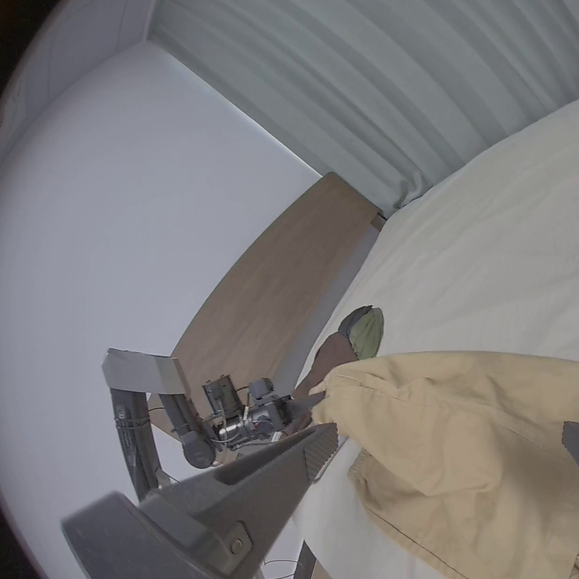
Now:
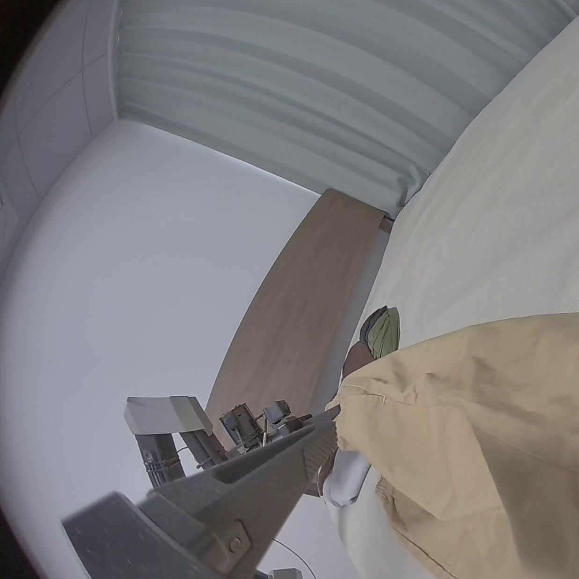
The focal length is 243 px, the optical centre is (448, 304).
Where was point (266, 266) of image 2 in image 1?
[252, 234]
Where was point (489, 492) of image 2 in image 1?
[474, 472]
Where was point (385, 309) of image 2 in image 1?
[370, 308]
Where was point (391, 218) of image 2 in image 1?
[384, 216]
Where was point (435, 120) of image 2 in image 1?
[451, 138]
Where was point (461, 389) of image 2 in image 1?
[460, 397]
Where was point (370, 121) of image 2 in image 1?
[390, 121]
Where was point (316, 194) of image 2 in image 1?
[318, 174]
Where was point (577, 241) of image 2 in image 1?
[559, 304]
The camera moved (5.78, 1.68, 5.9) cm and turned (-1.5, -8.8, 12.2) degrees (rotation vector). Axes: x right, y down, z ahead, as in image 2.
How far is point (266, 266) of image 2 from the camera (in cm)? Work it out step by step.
Match in image 1: (252, 234)
Lens distortion: too large to triangulate
Depth by eye ≈ 101.8 cm
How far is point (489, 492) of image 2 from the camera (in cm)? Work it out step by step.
Match in image 1: (474, 472)
Lens distortion: too large to triangulate
Depth by eye ≈ 13.0 cm
